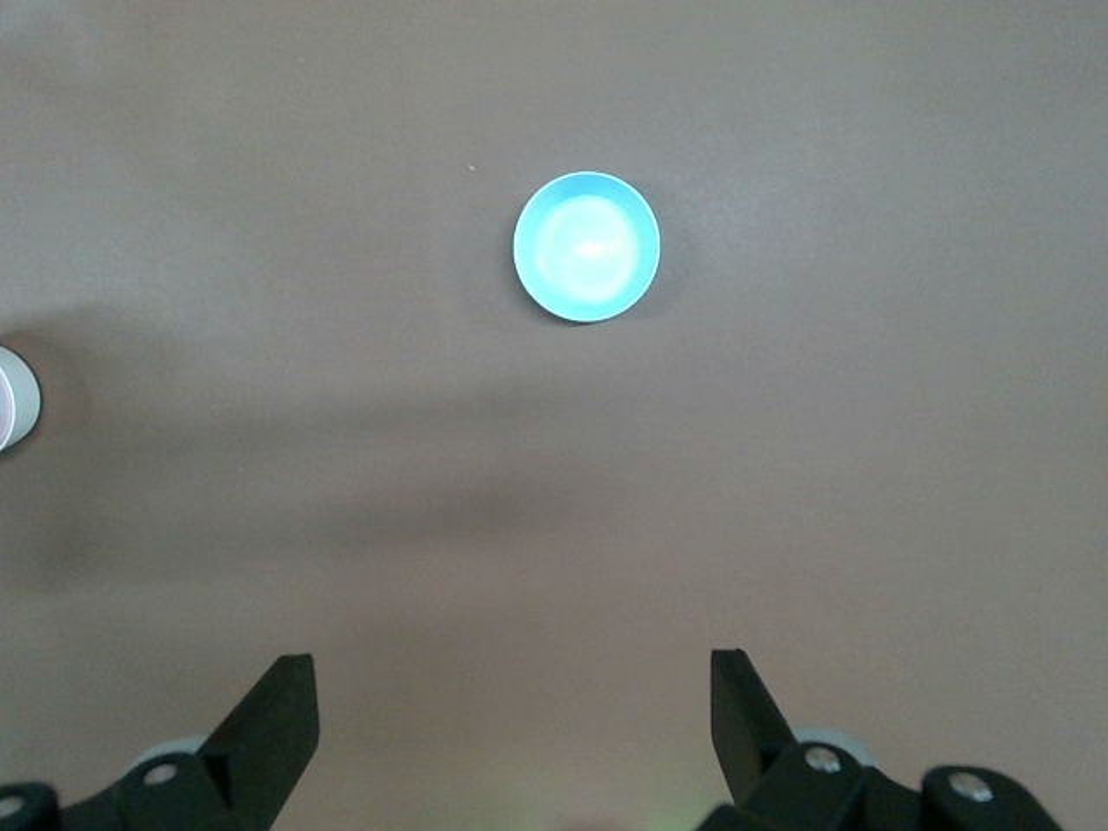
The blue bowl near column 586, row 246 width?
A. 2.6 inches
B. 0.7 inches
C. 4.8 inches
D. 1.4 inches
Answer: C
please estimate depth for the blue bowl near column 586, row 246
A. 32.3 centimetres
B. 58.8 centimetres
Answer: B
